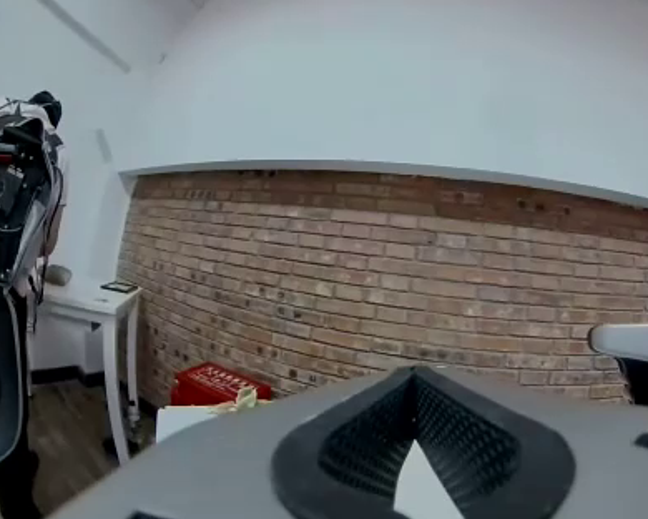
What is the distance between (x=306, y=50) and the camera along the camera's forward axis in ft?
3.395

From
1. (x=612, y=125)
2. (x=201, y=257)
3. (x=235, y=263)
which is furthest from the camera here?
(x=201, y=257)

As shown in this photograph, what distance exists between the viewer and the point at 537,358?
63.9 centimetres

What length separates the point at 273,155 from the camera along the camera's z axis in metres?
1.002

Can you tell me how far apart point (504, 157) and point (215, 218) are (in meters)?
1.302

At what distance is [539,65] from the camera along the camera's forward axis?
583 mm

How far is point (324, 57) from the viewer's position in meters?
0.983

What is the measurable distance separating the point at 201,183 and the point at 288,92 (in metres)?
0.678

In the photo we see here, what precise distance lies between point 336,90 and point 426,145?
0.471 m

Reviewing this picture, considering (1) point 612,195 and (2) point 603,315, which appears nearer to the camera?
(1) point 612,195

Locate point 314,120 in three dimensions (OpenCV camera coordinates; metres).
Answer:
(-0.061, -0.552, 0.946)

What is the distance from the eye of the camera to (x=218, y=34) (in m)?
1.399

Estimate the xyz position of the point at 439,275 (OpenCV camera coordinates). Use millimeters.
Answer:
(400, 62, 818)

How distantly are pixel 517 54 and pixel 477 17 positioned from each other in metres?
0.306

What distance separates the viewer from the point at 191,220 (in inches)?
53.07

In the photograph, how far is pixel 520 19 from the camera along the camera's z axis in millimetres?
613

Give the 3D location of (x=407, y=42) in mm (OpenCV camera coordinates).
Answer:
(299, -952, 826)

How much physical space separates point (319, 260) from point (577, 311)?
1005 mm

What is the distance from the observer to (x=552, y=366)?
0.610 m

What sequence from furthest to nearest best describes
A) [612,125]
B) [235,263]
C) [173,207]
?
[173,207]
[235,263]
[612,125]

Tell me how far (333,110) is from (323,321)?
83.0 centimetres

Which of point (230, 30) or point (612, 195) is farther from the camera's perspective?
point (230, 30)

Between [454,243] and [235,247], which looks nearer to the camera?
[454,243]
